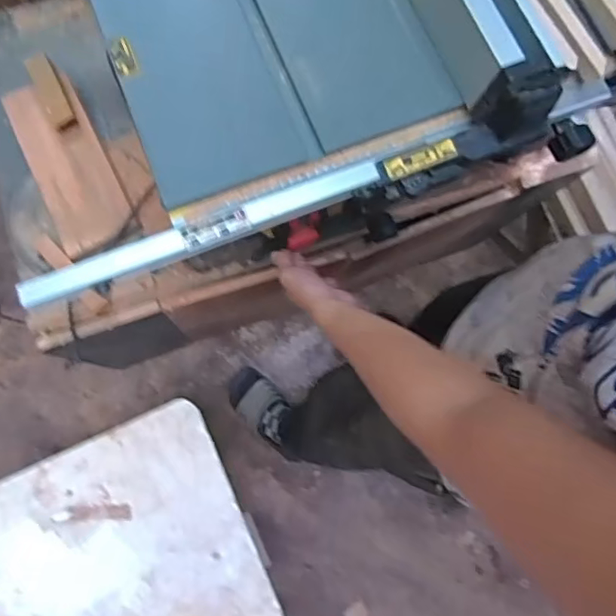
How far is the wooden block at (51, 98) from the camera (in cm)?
86.1
